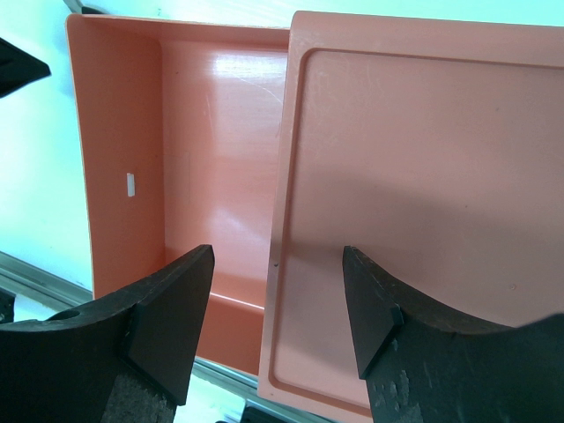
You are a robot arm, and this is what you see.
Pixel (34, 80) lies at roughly 34cm from the camera.
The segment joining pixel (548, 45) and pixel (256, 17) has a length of 29cm.
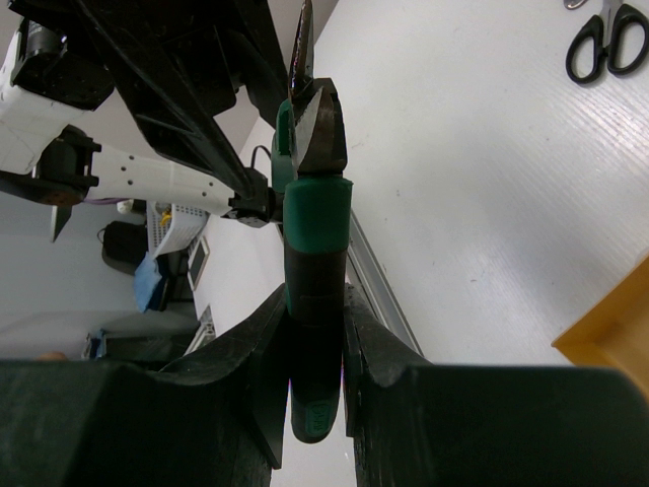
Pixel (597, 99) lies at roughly 35cm from the camera.
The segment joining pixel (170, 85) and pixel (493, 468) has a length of 19cm.
